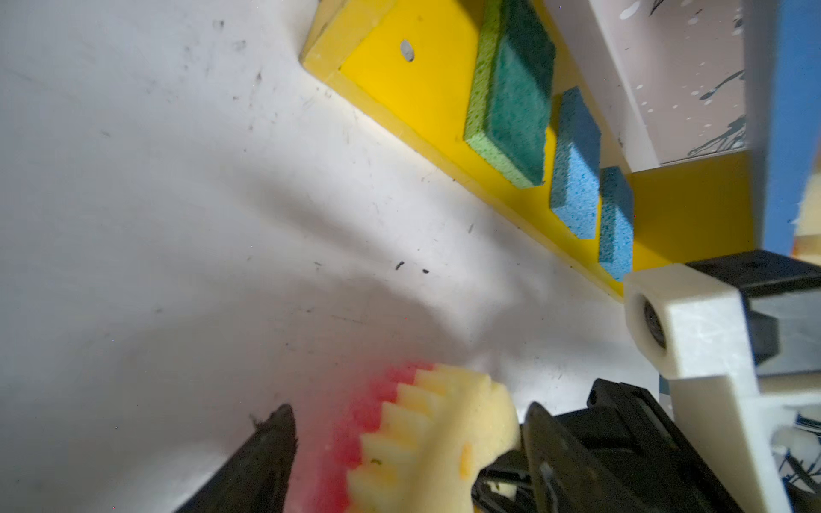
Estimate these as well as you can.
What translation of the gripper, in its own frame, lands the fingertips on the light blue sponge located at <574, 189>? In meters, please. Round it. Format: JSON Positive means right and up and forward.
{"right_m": 0.15, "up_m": 0.02, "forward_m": 0.20}
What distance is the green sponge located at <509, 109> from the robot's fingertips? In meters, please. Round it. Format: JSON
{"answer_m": 0.17}
